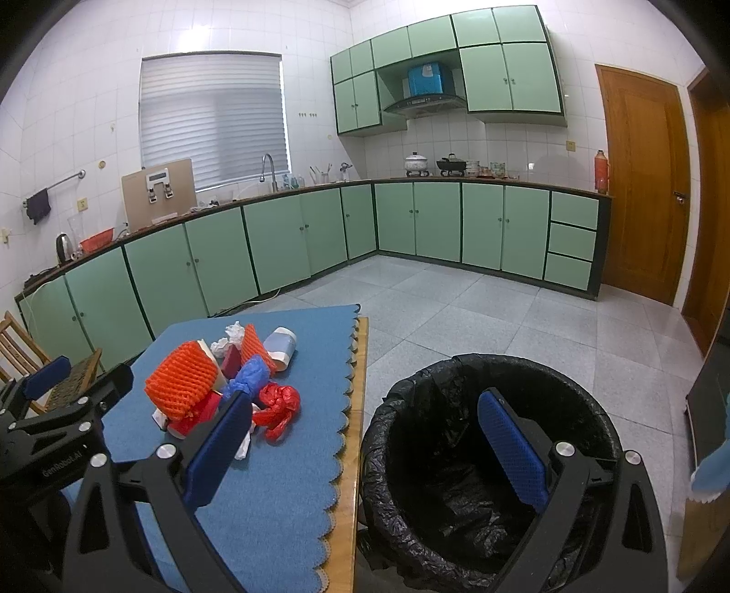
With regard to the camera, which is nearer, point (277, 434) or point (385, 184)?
point (277, 434)

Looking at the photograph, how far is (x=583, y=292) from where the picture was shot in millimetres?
1632

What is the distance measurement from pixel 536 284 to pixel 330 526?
87.13 inches

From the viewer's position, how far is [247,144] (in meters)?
2.06

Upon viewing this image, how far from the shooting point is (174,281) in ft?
4.95

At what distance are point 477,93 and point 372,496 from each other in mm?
2532

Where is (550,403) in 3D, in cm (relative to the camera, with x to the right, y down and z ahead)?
(28.6, 14.3, 34.7)

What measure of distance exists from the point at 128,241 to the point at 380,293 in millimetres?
1766

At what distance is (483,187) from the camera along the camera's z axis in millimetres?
1893

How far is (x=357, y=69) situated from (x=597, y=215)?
2676 mm

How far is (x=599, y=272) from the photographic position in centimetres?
148.8

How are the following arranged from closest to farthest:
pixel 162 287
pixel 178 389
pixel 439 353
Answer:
pixel 178 389 < pixel 439 353 < pixel 162 287

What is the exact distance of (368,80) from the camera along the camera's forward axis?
2.16 metres

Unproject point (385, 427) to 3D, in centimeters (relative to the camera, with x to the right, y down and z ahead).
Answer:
(2.3, 13.7, 31.1)

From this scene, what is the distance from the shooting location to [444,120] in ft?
7.53

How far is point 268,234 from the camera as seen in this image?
194.8cm

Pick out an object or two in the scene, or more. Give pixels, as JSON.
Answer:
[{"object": "black-lined trash bin", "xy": [456, 525]}]

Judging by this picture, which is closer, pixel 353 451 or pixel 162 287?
pixel 353 451
